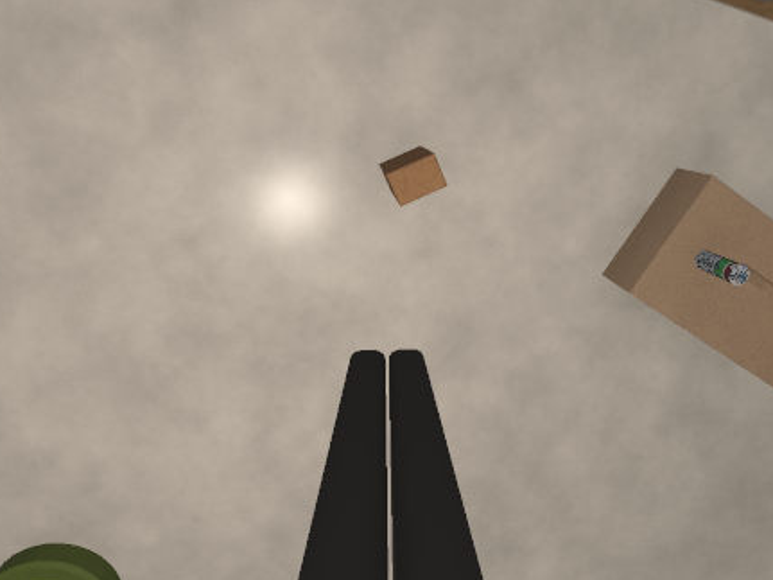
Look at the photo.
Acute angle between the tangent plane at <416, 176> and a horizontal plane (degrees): 0
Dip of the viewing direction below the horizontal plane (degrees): 72
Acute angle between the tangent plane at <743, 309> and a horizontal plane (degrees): 0
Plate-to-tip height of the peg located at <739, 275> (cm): 3.6
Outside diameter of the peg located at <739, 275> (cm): 1.3
